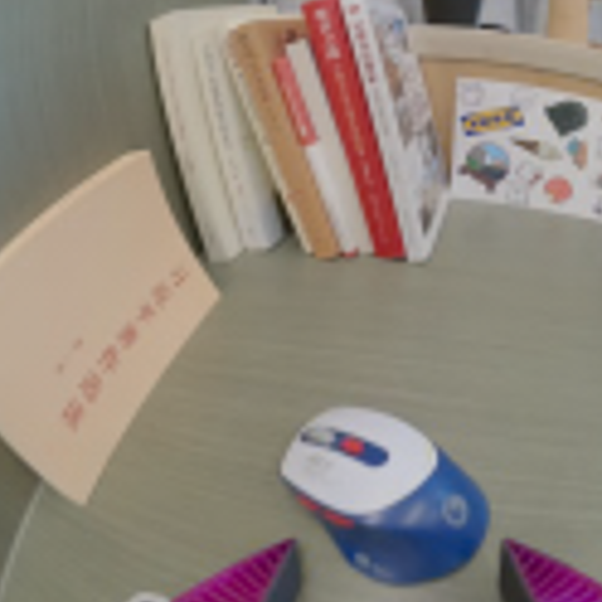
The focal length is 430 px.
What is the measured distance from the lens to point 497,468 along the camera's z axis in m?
0.198

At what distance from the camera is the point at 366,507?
6.25 inches

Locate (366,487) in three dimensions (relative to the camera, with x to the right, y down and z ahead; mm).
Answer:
(26, 78, 166)

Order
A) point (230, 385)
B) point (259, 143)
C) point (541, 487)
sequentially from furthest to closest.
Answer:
point (259, 143) > point (230, 385) > point (541, 487)

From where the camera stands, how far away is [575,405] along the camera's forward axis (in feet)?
0.716

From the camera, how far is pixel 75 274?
25.6 centimetres

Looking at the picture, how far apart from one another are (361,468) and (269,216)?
0.291 metres

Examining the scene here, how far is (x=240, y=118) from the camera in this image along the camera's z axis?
0.352 meters

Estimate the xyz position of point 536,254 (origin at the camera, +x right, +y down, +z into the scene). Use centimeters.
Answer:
(21.7, -5.2, 35.7)

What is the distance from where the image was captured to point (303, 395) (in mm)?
268

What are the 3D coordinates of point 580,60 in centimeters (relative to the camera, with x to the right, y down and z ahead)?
(27.3, -28.6, 33.1)

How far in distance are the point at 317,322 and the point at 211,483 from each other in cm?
14.6

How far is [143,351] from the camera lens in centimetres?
30.0

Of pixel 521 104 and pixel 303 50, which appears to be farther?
pixel 521 104

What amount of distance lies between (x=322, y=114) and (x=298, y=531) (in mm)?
295

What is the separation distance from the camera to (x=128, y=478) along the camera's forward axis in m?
0.239

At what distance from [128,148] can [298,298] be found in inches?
7.88

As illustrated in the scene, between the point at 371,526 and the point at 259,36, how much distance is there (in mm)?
339

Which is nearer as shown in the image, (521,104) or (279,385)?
(279,385)

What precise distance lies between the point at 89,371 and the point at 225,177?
214 millimetres

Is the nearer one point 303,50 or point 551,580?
point 551,580

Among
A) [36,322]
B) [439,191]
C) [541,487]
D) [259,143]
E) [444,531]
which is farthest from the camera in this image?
[439,191]

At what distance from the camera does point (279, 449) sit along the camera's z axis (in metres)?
0.237
